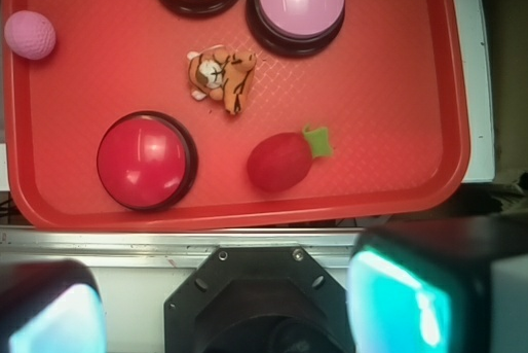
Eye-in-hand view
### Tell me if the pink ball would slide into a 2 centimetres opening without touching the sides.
No

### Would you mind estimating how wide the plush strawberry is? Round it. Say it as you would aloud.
Four centimetres

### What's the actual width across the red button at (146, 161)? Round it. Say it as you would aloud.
Eight centimetres

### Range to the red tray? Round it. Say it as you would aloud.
Thirty-one centimetres

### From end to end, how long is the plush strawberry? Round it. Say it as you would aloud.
Seven centimetres

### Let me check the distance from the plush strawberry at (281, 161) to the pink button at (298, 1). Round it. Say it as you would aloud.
Thirteen centimetres

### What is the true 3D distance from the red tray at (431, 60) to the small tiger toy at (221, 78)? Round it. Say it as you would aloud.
Twenty centimetres

